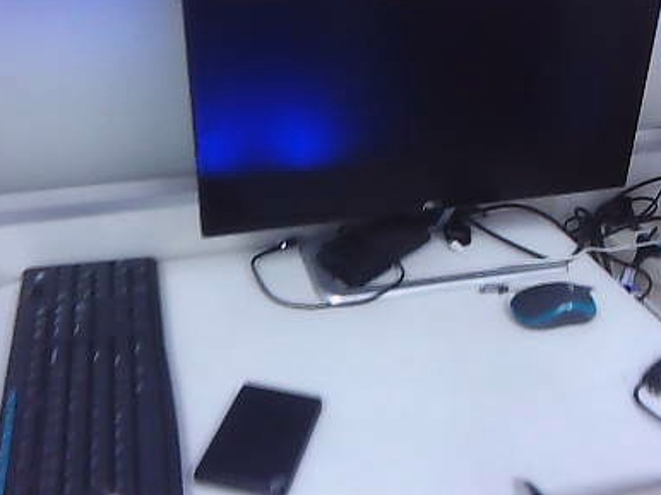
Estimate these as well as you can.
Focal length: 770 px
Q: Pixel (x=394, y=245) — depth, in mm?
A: 966 mm.
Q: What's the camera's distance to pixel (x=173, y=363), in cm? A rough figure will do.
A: 82 cm.
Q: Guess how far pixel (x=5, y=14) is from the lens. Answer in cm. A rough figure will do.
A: 80 cm.
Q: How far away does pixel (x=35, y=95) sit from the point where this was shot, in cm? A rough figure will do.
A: 85 cm.
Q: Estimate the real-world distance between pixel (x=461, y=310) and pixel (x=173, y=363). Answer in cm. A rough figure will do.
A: 32 cm.
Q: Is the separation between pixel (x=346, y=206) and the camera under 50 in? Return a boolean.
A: True
